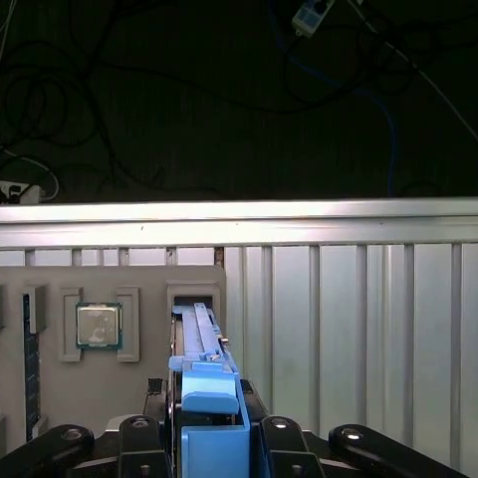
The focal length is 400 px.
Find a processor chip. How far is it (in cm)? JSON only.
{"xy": [97, 319], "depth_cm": 31.2}
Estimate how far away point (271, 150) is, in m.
1.162
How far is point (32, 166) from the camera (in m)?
1.169
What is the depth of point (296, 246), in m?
0.331
